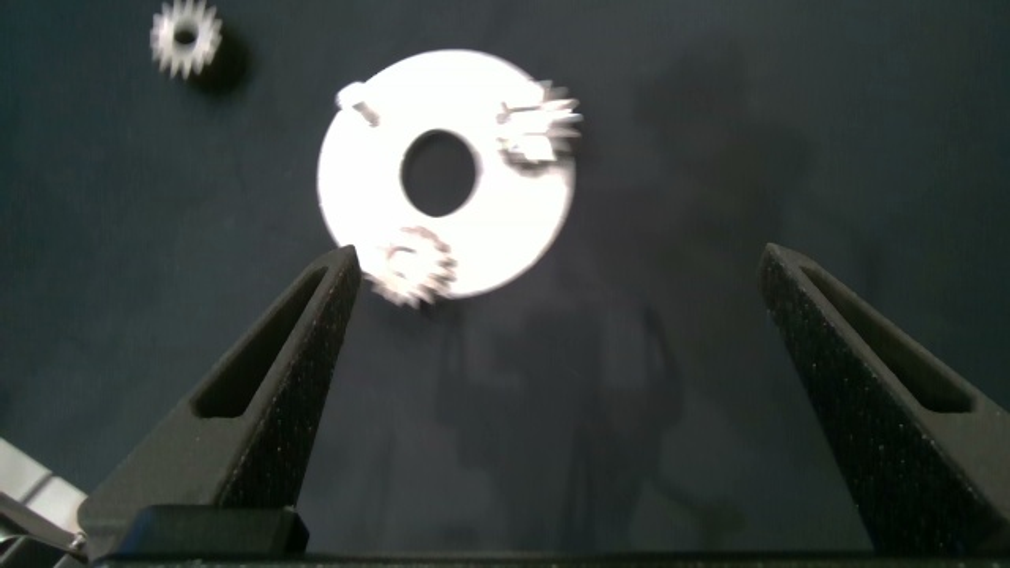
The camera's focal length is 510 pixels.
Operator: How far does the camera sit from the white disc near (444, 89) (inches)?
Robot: 12in
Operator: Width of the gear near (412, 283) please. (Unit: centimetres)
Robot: 4cm
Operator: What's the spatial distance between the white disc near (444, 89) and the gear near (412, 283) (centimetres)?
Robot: 12cm
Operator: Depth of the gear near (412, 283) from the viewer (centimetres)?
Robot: 27cm
